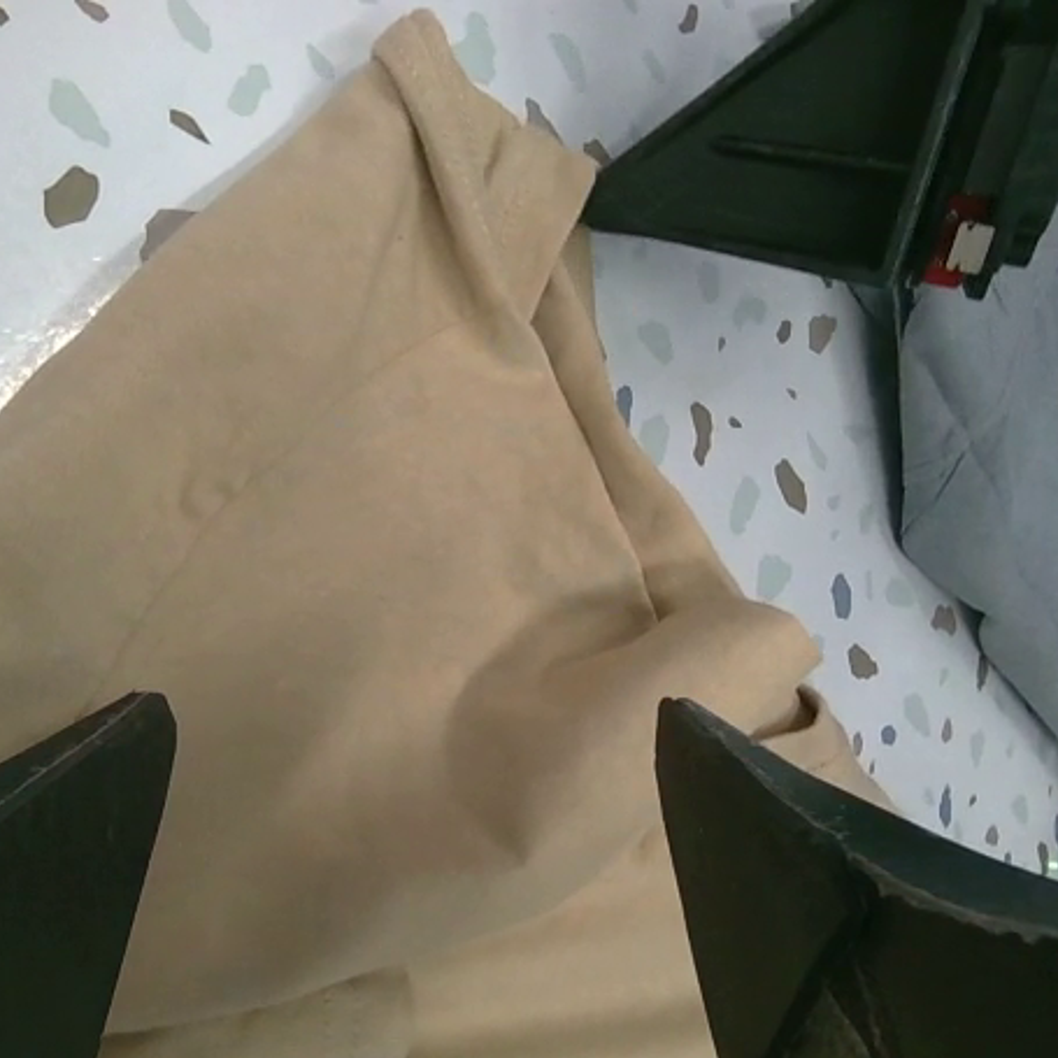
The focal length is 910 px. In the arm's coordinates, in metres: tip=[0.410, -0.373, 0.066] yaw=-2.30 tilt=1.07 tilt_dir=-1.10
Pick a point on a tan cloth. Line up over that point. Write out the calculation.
Tan cloth: at (324, 494)
Spot straight below the gripper: (302, 707)
Error right in the image ≈ 0.004 m
Error up in the image ≈ 0.044 m
Image right, in the arm's axes = (cos(yaw), sin(yaw)) = (cos(-2.30), sin(-2.30)) = (-0.666, -0.746)
Image up, in the arm's axes = (-sin(yaw), cos(yaw)) = (0.746, -0.666)
Move = error right × image right + error up × image up = 0.004 × (-0.666, -0.746) + 0.044 × (0.746, -0.666) = (0.030, -0.032) m
New position = tip + move = (0.410, -0.373) + (0.030, -0.032) = (0.440, -0.405) m
Length of the move = √(0.030² + (-0.032)²) = 0.044 m
Lined up before moving (within 0.02 m)? 0.044 ≥ 0.02, so no
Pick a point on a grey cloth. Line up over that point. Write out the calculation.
Grey cloth: at (1042, 389)
Spot straight below the gripper: (302, 707)
Error right in the image ≈ 0.337 m
Error up in the image ≈ 0.127 m
Image right, in the arm's axes = (cos(yaw), sin(yaw)) = (cos(-2.30), sin(-2.30)) = (-0.666, -0.746)
Image up, in the arm's axes = (-sin(yaw), cos(yaw)) = (0.746, -0.666)
Move = error right × image right + error up × image up = 0.337 × (-0.666, -0.746) + 0.127 × (0.746, -0.666) = (-0.130, -0.336) m
New position = tip + move = (0.410, -0.373) + (-0.130, -0.336) = (0.280, -0.709) m
Length of the move = √((-0.130)² + (-0.336)²) = 0.360 m
Lined up before moving (within 0.02 m)? 0.360 ≥ 0.02, so no
